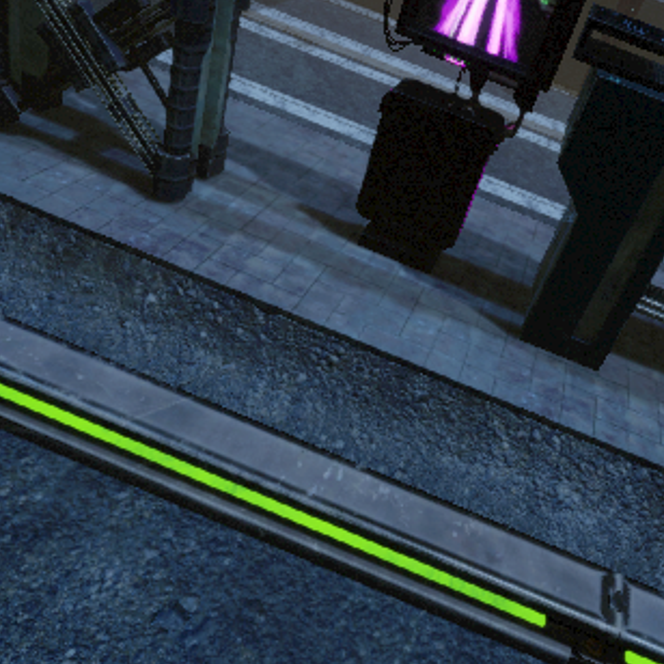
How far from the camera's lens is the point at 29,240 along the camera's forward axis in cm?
874

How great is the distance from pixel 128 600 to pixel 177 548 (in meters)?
0.62

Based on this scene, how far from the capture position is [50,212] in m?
8.65

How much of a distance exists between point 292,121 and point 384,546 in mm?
8225

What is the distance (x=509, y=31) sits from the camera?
7.52m

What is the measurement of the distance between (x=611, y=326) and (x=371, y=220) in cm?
344

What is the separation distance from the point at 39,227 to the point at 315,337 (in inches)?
139

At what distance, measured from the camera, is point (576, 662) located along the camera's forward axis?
6615 mm

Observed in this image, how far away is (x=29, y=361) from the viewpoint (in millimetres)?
7302

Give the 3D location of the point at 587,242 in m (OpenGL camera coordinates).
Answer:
(3.01, 1.06, -7.67)

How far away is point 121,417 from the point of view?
699 cm

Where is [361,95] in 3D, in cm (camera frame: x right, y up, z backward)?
(67, 498, -1422)

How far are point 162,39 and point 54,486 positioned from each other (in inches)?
224

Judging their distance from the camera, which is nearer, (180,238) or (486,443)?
(486,443)

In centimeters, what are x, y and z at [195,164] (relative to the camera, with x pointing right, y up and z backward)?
(-174, 224, -938)

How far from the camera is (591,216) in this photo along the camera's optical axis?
749 cm

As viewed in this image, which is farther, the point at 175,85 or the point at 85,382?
the point at 175,85

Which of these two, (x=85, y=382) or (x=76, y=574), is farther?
(x=85, y=382)

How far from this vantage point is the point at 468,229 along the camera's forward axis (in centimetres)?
1074

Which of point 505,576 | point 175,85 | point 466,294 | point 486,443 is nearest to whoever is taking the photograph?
point 505,576

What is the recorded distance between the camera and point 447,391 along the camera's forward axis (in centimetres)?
791

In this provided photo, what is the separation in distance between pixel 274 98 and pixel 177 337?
6.44 metres

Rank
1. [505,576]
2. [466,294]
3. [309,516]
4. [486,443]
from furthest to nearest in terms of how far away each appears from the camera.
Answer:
1. [466,294]
2. [486,443]
3. [309,516]
4. [505,576]
